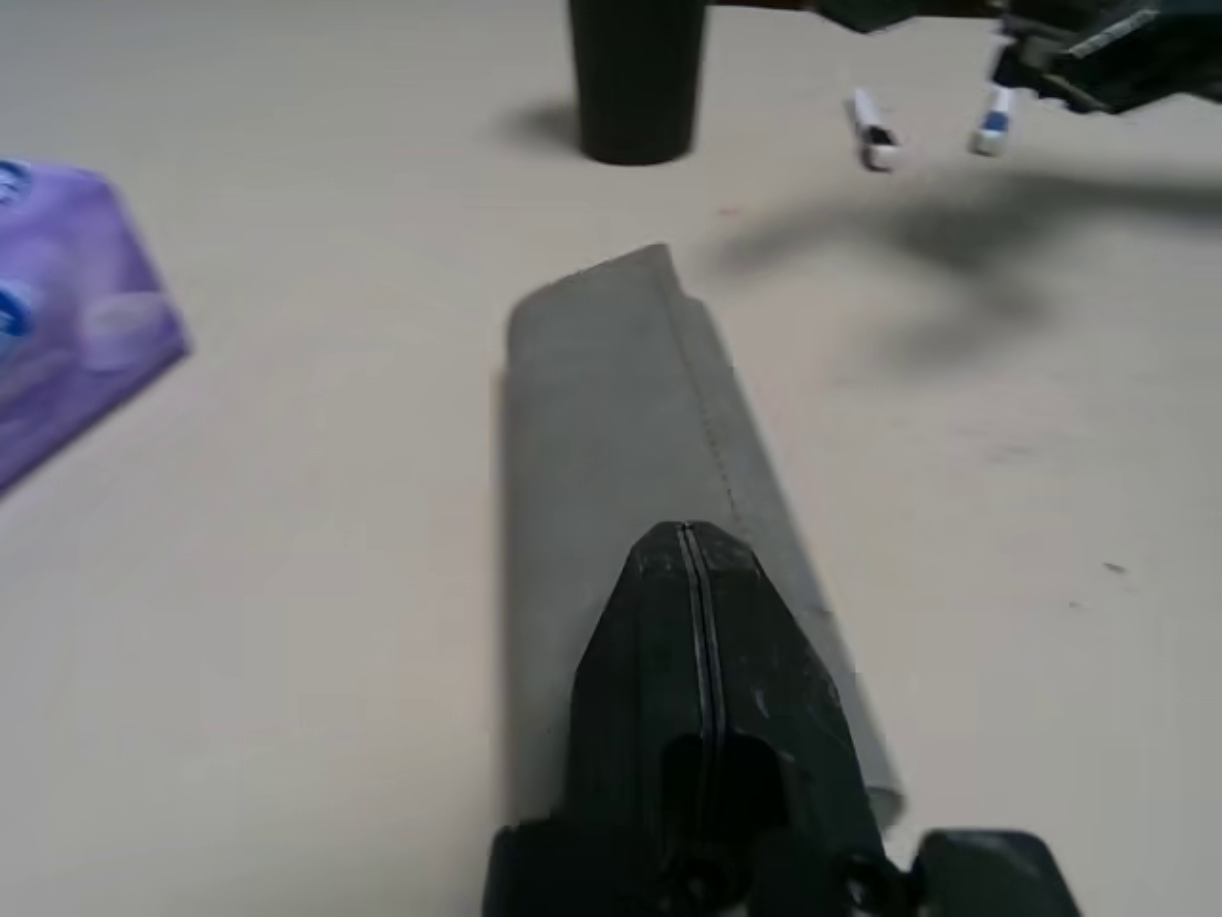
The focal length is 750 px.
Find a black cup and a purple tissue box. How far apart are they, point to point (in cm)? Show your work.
Black cup: pixel (634, 46), depth ≈ 33.6 cm
Purple tissue box: pixel (90, 325), depth ≈ 21.9 cm
Gap in the image plane ≈ 22.0 cm
Depth gap = 33.6 - 21.9 = 11.7 cm
Straight-line distance = √(gap in the image plane² + depth gap²) = √(22.0² + 11.7²) = 24.9 cm
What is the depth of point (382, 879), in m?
0.130
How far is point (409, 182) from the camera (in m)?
0.367
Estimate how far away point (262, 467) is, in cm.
21.3
